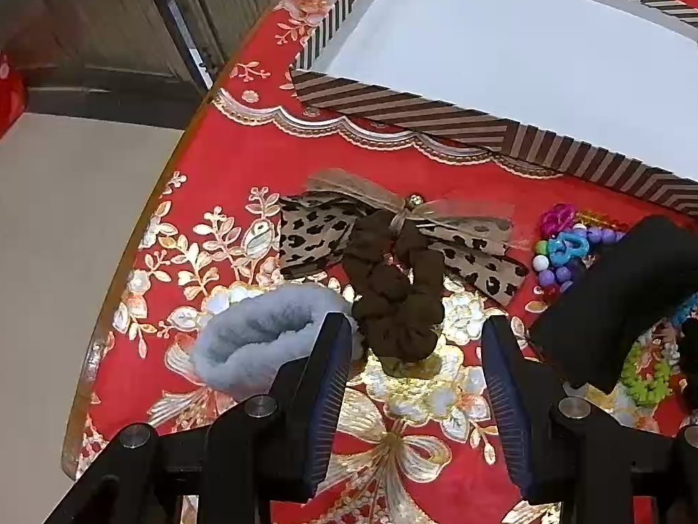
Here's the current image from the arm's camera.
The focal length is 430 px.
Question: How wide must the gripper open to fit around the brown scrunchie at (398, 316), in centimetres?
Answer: 5 centimetres

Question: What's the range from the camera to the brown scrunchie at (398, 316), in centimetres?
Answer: Somewhere near 20 centimetres.

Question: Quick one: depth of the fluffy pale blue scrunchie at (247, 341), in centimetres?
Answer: Roughly 19 centimetres from the viewpoint.

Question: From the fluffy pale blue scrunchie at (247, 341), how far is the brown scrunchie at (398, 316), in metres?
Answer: 0.07 metres

